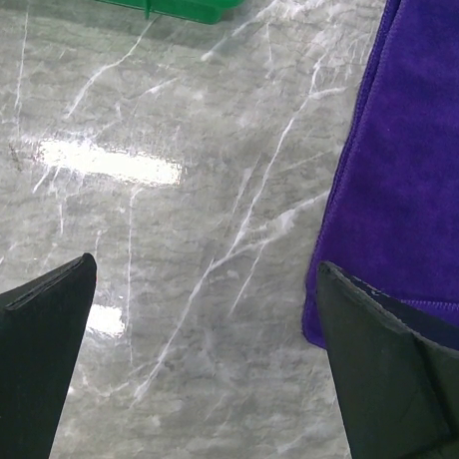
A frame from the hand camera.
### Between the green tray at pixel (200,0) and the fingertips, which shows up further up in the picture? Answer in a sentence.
In the picture, the green tray at pixel (200,0) appears further up.

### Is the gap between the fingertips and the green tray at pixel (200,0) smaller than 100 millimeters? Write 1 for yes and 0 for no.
0

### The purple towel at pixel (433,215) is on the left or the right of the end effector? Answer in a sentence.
In the photo, the purple towel at pixel (433,215) is found to the right of the gripper.

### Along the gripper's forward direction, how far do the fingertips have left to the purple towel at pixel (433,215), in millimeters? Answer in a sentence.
Along the gripper's pointing direction, the purple towel at pixel (433,215) lies ahead of the fingertips by 112 millimeters.

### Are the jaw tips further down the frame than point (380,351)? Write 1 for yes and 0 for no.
0.

